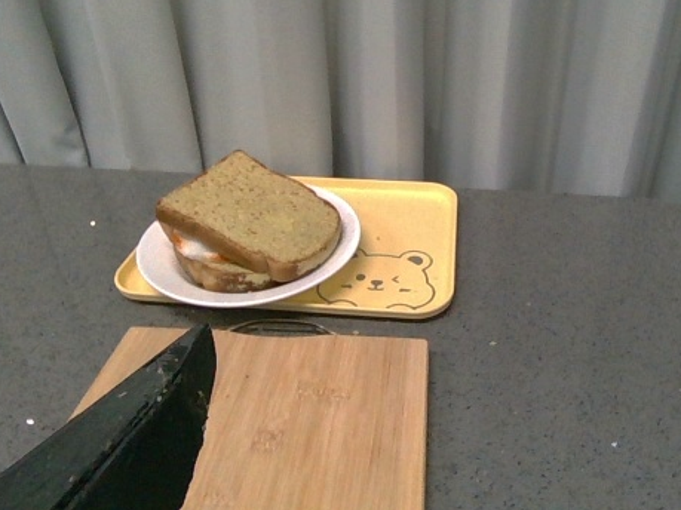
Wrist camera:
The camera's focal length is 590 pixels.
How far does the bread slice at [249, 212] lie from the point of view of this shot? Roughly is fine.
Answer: 52 centimeters
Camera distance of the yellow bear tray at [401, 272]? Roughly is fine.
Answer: 56 centimeters
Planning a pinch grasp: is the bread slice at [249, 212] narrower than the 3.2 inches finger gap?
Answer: no
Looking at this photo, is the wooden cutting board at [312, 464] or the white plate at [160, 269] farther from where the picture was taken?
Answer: the white plate
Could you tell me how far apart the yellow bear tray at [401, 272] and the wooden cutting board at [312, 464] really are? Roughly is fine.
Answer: 23 centimeters
